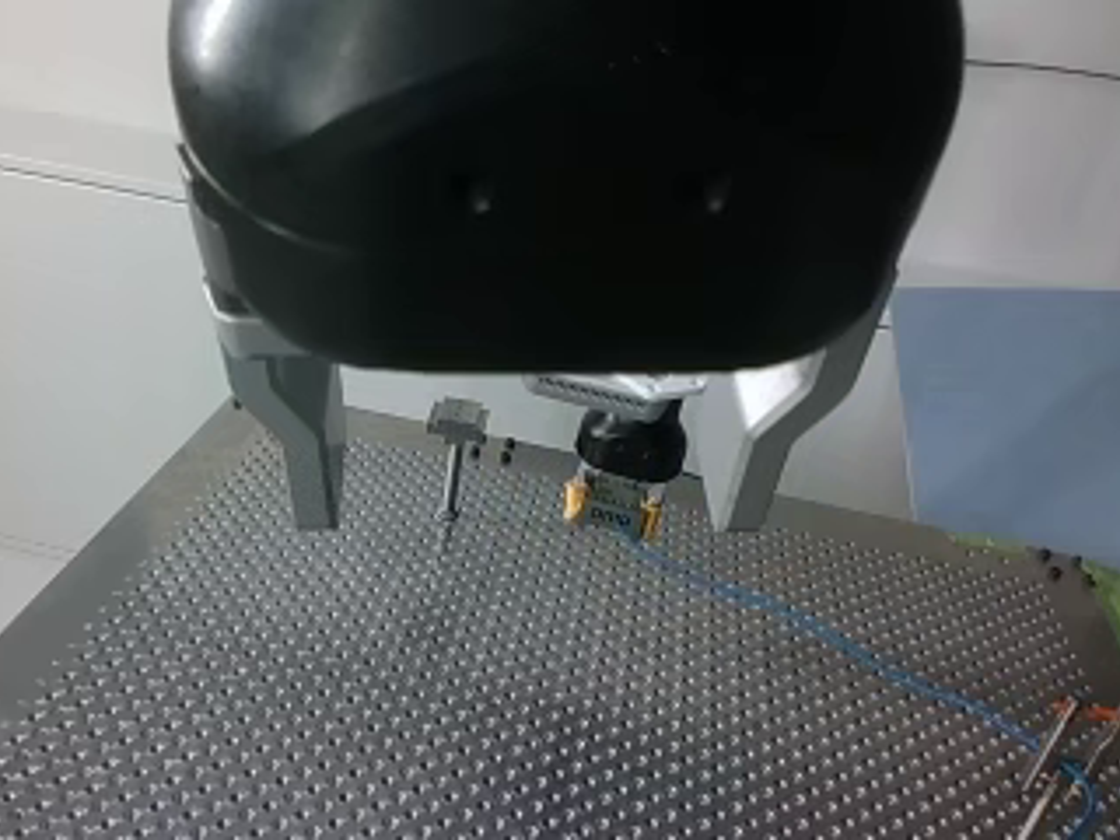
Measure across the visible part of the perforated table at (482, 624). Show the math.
Physical span ≈ 85.2 cm
Edge pixels: (12, 624), (1104, 624)
Apparent span = 1104 - 12 = 1092 px
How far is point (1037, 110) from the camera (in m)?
1.383
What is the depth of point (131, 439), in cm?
170.4
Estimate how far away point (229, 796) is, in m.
0.621
